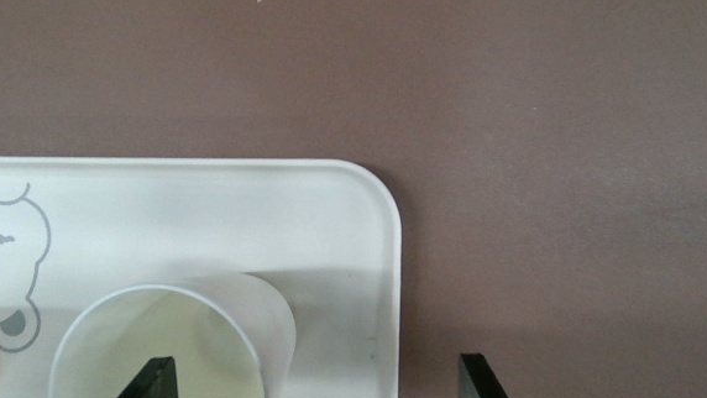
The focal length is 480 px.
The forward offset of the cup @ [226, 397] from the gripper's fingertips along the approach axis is 57 millimeters.
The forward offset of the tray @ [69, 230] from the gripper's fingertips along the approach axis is 91 millimeters.
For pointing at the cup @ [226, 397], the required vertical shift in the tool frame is down.
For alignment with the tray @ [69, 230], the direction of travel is left.
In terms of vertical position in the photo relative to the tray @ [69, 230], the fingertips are further down.
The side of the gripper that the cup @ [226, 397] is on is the left.
